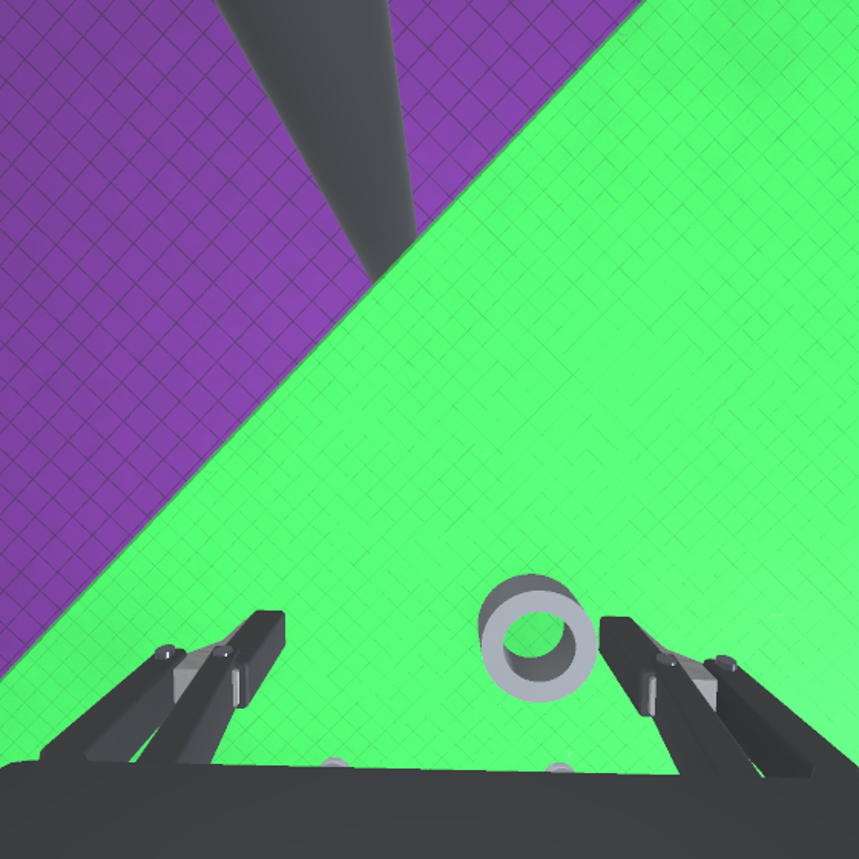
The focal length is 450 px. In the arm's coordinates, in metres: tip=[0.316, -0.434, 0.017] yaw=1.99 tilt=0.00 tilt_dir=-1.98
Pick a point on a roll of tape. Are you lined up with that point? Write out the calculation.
Roll of tape: at (551, 666)
Going straight down, the gripper lands at: (440, 552)
Gap right in the image ≈ 0.051 m
Gap up in the image ≈ -0.049 m
Image right, in the arm's axes = (cos(yaw), sin(yaw)) = (cos(1.99), sin(1.99)) = (-0.407, 0.913)
Image up, in the arm's axes = (-sin(yaw), cos(yaw)) = (-0.913, -0.407)
Move = gap right × image right + gap up × image up = 0.051 × (-0.407, 0.913) + (-0.049) × (-0.913, -0.407) = (0.024, 0.067) m
Goal = tip + move = (0.316, -0.434) + (0.024, 0.067) = (0.340, -0.367) m
Length of the move = √(0.024² + 0.067²) = 0.071 m
Lined up (within 0.02 m)? 0.071 ≥ 0.02, so no
